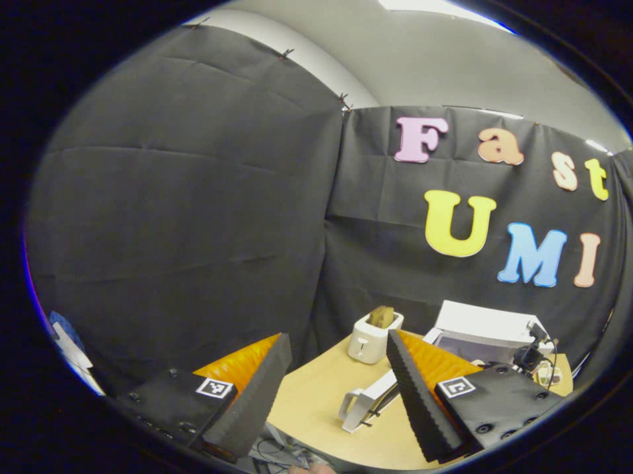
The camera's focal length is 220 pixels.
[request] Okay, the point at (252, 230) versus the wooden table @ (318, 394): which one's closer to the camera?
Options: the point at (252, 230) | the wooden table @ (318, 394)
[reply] the wooden table @ (318, 394)
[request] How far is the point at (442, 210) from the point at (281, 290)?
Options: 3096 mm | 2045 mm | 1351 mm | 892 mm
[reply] 892 mm
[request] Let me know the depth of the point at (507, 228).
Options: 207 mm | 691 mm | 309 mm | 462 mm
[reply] 691 mm
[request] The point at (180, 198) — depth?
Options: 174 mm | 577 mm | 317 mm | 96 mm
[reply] 577 mm
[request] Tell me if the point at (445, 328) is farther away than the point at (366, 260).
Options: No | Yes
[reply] No
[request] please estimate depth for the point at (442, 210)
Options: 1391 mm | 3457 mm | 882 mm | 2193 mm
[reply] 882 mm
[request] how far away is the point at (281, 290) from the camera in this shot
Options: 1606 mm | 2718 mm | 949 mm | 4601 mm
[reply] 949 mm
